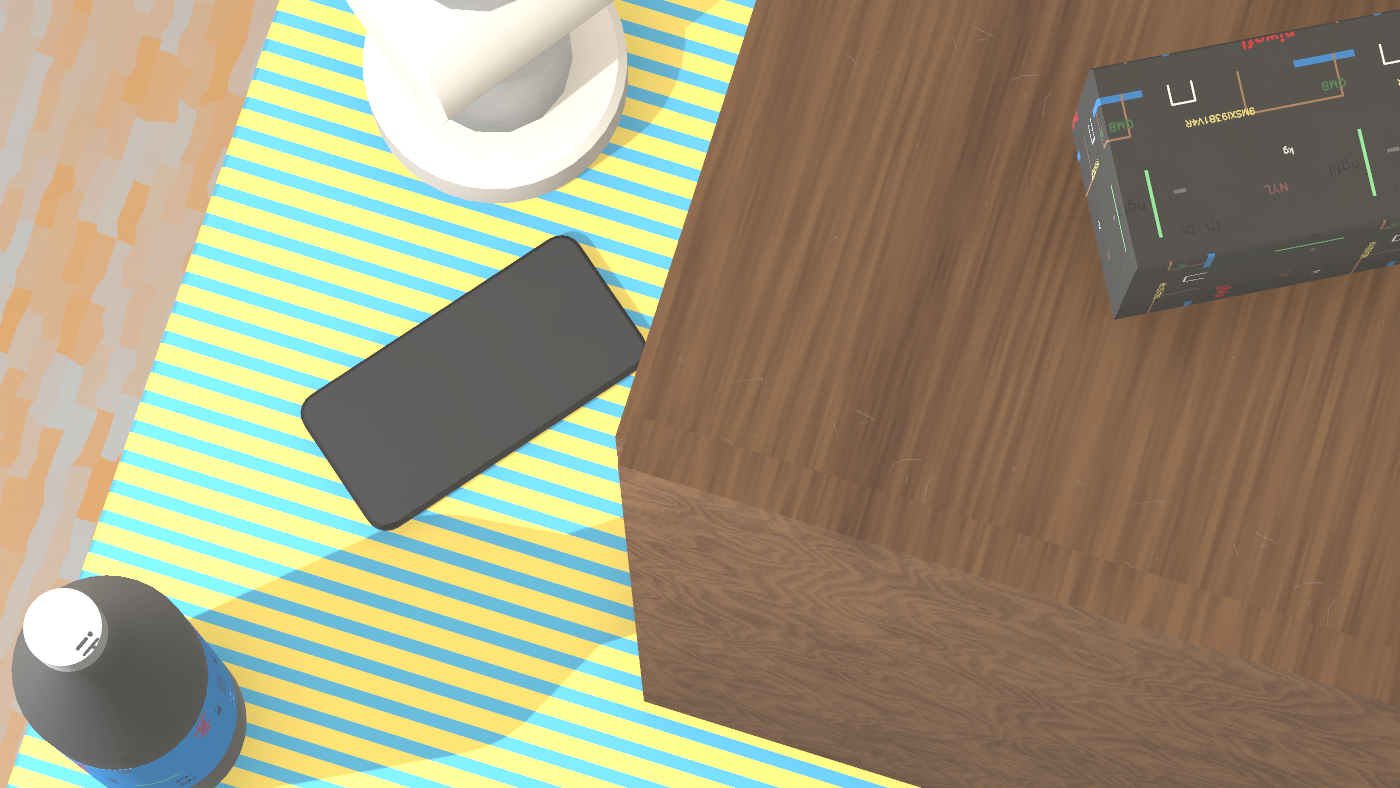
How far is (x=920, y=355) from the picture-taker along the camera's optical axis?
4.345 ft

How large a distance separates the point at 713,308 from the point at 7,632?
4.214 ft

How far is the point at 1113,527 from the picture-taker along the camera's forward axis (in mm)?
1313

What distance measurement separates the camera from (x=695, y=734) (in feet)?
6.208

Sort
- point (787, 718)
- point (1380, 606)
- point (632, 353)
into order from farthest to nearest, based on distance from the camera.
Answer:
point (632, 353) → point (787, 718) → point (1380, 606)

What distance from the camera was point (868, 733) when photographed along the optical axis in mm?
1761

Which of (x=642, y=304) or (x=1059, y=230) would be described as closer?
(x=1059, y=230)

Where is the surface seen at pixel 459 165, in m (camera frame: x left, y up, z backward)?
(0.109, 0.104, -1.909)

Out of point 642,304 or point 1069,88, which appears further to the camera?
point 642,304

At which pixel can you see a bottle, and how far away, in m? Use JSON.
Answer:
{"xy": [127, 686], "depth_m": 1.668}

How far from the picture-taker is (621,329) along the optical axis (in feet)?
6.302

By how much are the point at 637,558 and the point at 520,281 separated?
0.452m

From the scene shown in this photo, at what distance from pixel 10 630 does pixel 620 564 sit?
0.731 metres

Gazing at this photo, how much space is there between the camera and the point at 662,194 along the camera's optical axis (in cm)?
194.2

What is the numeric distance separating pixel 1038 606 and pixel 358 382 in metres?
0.646

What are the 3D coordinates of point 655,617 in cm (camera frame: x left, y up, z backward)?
(1.7, -8.6, -162.2)

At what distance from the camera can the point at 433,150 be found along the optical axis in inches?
75.19

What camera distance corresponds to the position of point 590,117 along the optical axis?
1913 mm
